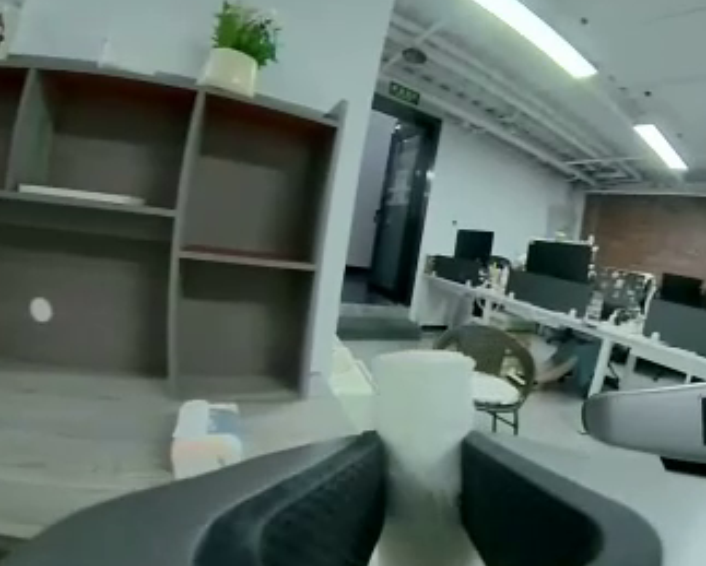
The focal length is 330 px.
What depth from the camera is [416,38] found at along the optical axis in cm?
197.7

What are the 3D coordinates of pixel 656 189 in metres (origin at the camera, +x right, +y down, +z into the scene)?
(3.703, -1.185, 2.925)

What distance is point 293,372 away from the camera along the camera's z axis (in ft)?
2.230

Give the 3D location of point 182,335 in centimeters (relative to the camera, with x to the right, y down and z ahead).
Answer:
(-33.9, 10.3, 63.3)

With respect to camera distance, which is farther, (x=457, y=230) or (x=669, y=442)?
(x=457, y=230)

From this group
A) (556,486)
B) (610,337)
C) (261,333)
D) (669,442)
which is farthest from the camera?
(610,337)

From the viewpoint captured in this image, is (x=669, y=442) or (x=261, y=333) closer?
(x=669, y=442)

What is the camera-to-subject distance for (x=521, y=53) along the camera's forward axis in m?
1.962

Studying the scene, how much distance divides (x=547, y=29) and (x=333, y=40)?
57.53 inches

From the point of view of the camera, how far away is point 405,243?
3.442 metres

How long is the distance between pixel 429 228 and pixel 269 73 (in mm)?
2920

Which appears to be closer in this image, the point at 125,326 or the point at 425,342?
the point at 125,326

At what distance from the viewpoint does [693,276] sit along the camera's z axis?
8.289 ft

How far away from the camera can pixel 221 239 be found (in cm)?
62.3

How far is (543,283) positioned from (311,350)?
78.33 inches

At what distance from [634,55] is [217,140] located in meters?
2.717

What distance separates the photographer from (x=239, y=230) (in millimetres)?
633

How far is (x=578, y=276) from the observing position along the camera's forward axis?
5.954ft

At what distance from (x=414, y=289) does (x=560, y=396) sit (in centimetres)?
176.1

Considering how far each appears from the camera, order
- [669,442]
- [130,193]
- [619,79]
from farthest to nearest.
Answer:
[619,79] > [130,193] > [669,442]

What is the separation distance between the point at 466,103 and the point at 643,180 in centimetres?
258.9

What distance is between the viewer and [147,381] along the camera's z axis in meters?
0.584

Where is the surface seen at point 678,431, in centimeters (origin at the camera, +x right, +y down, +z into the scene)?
(12.4, 6.1, 8.4)
